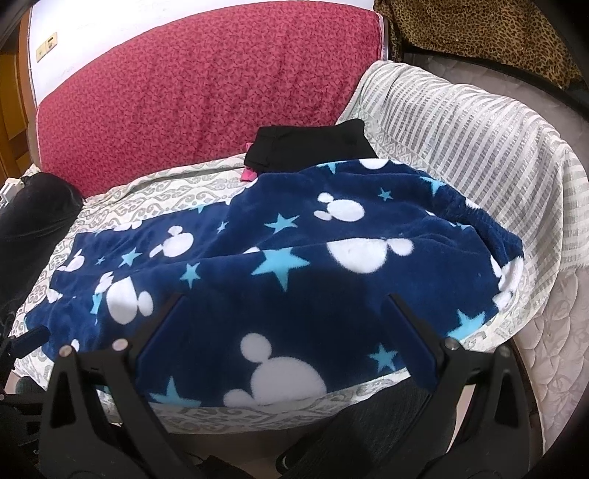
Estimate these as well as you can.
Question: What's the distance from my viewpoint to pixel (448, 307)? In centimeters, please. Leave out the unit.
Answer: 17.1

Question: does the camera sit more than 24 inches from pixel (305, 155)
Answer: No

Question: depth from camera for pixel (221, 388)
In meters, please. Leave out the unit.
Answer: 0.154

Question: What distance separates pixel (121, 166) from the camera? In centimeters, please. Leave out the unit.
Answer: 52.9

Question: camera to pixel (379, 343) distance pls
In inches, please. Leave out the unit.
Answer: 6.4

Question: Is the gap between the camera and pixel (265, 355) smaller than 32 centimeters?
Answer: Yes

